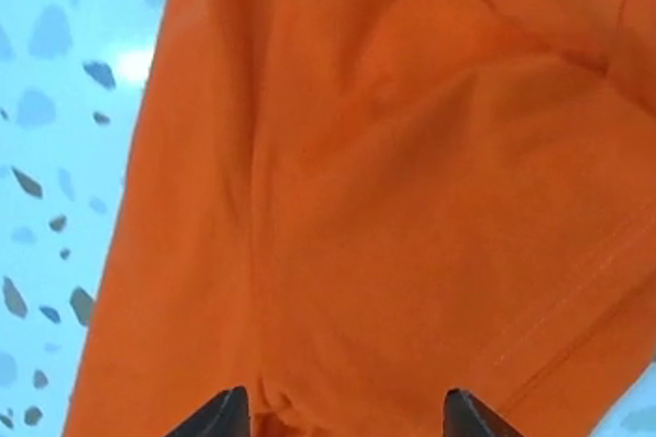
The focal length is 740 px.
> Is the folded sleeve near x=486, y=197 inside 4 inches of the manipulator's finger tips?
no
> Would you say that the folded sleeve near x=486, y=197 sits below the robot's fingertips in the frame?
no
